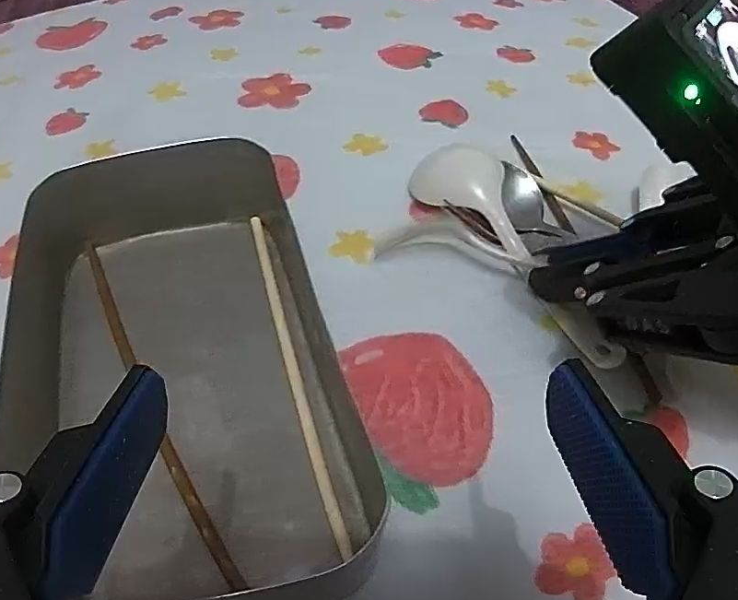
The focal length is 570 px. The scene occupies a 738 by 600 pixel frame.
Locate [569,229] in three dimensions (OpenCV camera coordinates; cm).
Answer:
(11.4, -3.7, 30.5)

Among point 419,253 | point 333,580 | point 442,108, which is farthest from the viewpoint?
point 442,108

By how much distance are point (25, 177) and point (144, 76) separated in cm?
14.6

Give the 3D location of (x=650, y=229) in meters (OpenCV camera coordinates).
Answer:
(0.120, -0.027, 0.221)

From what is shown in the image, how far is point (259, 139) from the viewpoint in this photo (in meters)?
0.357

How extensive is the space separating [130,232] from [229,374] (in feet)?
0.346

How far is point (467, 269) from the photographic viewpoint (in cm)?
28.8

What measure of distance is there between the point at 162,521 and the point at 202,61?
0.378m

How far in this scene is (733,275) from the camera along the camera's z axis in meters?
0.141

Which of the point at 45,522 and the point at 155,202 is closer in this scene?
the point at 45,522

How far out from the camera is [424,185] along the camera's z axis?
31.3cm

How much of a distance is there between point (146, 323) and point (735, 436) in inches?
11.13

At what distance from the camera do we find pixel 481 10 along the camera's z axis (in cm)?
52.9

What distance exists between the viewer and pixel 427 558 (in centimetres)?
19.3

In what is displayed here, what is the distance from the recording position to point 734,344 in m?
0.139

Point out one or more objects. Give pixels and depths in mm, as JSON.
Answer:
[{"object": "pale chopstick", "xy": [298, 386], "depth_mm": 236}, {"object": "dark chopstick", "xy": [181, 479], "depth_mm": 206}, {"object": "white cloth", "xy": [266, 52], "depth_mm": 443}, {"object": "metal tray", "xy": [19, 330], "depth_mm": 194}]

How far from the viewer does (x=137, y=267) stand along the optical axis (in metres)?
0.276

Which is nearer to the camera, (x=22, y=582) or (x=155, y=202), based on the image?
(x=22, y=582)
